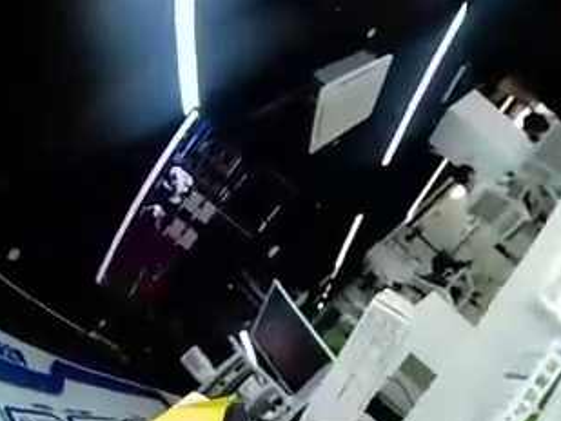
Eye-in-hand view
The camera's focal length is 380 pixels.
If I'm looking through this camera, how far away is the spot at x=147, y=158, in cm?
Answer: The camera is 281.9 centimetres from the spot at x=147, y=158.
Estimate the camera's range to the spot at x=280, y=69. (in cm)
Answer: 318.4 centimetres.
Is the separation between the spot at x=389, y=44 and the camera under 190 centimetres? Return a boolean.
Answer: false
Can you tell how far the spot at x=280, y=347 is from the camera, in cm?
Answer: 98.8 centimetres or so.
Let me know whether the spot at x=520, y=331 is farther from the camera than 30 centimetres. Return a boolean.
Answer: true
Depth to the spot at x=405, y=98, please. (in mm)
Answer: Its depth is about 4407 millimetres.
